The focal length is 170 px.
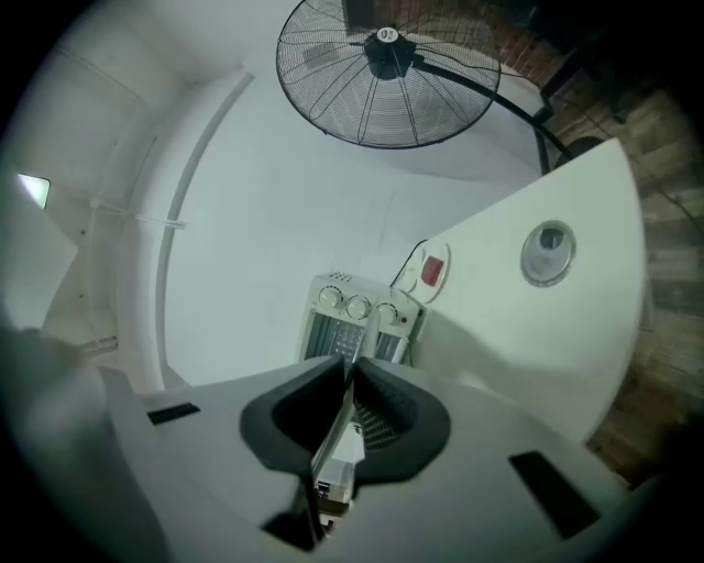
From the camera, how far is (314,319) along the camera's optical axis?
37.2 centimetres

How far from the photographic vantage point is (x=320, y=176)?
61.9 cm

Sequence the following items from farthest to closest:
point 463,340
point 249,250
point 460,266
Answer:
point 249,250, point 460,266, point 463,340

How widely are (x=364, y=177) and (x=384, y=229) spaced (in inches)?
9.11

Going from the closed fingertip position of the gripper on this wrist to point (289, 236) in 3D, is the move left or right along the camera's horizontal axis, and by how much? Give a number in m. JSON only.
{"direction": "left", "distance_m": 0.251}

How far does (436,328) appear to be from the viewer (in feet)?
0.94

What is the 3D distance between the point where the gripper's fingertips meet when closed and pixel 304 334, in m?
0.29

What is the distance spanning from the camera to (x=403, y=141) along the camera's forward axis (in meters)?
0.44

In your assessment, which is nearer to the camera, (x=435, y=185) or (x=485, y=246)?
(x=485, y=246)

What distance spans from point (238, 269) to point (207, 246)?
25.5 cm

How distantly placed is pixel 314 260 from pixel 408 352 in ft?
1.52

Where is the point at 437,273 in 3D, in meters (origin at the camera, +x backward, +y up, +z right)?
(-0.333, 0.013, 0.179)

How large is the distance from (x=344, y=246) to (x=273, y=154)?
23.11 inches

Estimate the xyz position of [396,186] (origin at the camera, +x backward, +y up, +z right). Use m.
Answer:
(-0.595, 0.368, 0.170)

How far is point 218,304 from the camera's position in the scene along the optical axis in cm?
67.6

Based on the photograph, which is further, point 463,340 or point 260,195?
point 260,195

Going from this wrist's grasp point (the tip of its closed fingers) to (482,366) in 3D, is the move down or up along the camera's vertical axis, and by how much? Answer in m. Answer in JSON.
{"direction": "down", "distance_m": 0.045}

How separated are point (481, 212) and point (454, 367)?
249 mm

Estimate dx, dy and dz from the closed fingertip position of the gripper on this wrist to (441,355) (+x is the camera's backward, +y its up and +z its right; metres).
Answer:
(-0.127, -0.070, 0.148)

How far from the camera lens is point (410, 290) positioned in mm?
487

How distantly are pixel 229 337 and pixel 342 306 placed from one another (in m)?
0.70

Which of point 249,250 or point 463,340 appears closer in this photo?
point 463,340

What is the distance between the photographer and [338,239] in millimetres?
622

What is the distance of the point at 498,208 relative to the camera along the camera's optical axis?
18.1 centimetres

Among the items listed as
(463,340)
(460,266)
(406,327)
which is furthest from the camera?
(406,327)

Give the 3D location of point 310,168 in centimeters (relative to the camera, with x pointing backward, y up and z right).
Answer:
(-62.1, 47.4, -18.3)

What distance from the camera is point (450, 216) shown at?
1.906 feet
